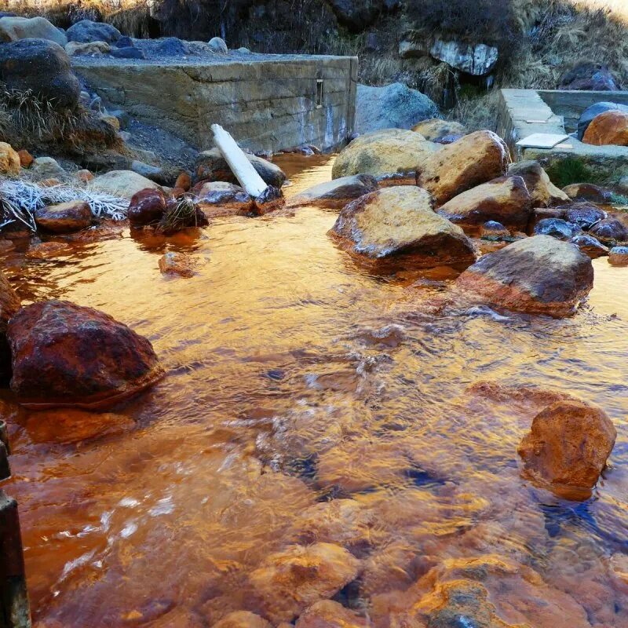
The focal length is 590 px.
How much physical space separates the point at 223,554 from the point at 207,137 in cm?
885

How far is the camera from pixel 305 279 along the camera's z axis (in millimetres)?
4660

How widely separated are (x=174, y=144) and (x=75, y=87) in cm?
191

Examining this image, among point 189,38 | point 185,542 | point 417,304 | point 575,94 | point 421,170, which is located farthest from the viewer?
point 189,38

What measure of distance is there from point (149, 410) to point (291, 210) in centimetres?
457

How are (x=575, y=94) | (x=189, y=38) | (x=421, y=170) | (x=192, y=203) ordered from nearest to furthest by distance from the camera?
(x=192, y=203), (x=421, y=170), (x=575, y=94), (x=189, y=38)

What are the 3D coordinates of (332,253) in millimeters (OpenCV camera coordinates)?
(168, -556, 5387)

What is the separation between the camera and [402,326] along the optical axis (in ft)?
12.3

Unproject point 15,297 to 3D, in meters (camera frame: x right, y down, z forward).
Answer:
(-1.70, -0.09, 3.35)

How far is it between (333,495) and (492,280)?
8.33ft

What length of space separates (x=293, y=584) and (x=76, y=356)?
159cm

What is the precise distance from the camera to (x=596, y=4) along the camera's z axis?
21.2 metres

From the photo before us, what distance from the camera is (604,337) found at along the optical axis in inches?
143

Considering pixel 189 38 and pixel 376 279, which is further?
pixel 189 38

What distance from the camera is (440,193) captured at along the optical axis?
7207 millimetres

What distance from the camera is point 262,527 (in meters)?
2.09

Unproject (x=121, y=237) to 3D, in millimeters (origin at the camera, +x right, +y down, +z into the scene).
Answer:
(-1947, -773, 5961)

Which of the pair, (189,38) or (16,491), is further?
(189,38)

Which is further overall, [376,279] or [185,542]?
[376,279]

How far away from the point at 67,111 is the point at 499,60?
1672 centimetres

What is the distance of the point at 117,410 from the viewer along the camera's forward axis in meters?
2.80

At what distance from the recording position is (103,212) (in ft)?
21.5

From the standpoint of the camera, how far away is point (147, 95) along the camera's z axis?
30.8 ft
